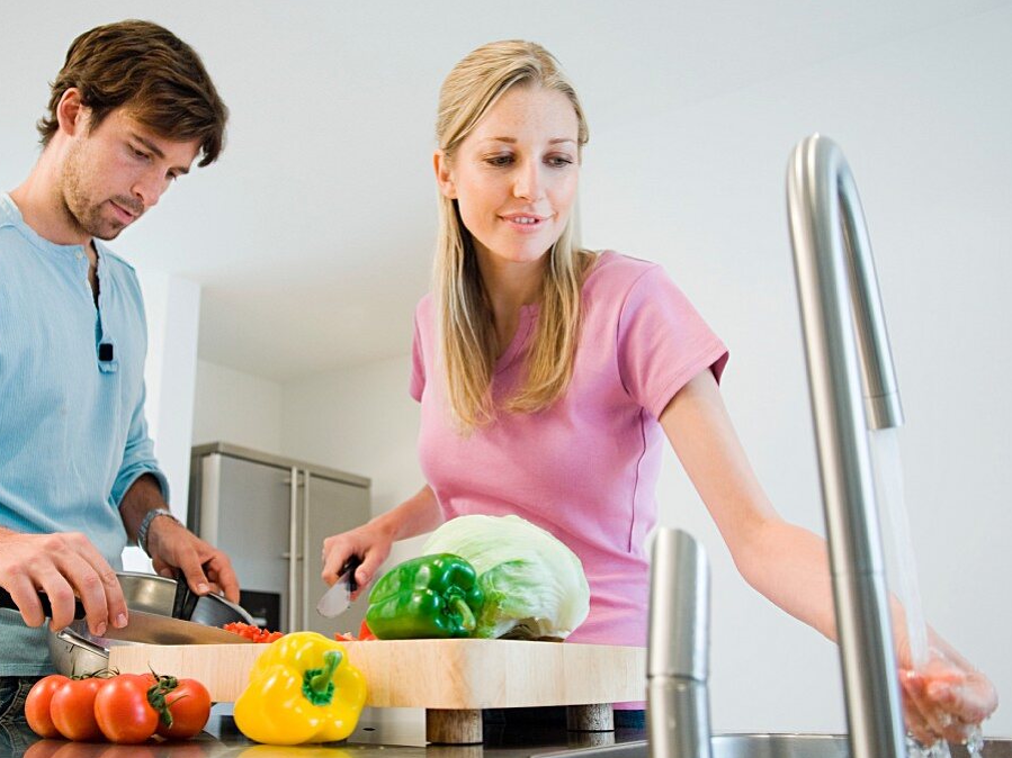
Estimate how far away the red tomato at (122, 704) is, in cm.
88.8
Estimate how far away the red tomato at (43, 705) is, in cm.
97.1
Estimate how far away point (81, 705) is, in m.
0.920
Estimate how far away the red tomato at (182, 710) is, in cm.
92.5
